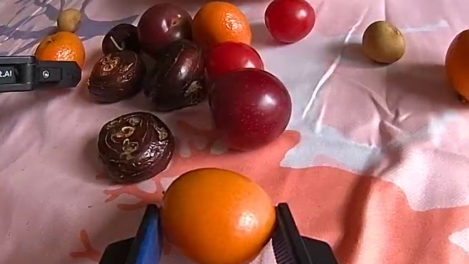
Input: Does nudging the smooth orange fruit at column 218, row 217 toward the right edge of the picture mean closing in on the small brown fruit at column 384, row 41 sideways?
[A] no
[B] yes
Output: [B]
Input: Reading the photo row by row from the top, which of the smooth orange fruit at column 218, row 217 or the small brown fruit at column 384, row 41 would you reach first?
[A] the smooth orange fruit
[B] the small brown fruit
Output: [B]
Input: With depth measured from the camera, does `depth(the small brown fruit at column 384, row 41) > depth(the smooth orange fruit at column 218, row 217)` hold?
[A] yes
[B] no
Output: [A]
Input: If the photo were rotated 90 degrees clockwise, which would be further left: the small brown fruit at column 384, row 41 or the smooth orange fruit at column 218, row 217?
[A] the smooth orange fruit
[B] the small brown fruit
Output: [A]
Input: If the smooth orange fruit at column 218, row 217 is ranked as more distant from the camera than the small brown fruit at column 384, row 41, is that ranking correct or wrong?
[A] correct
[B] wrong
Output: [B]
